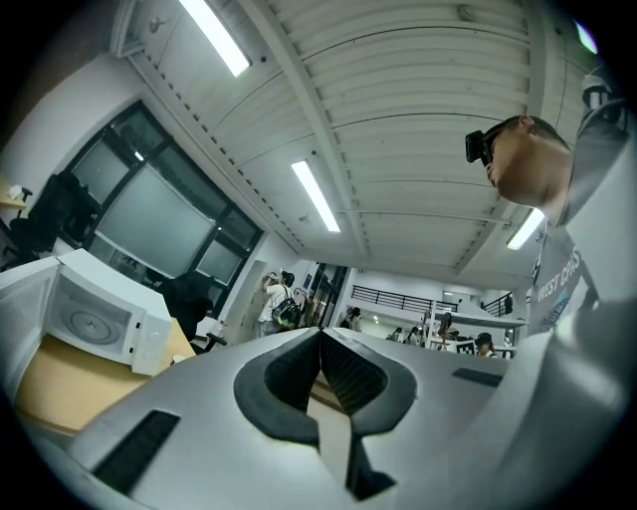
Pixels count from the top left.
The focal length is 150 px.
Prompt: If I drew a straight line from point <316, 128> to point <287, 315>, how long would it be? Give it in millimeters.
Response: 2448

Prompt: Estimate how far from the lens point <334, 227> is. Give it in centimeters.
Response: 227.7

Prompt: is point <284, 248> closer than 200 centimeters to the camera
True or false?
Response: False

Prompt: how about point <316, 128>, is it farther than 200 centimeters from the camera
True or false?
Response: False

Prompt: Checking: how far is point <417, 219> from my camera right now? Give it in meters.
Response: 1.936

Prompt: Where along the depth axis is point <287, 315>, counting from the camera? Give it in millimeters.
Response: 2236

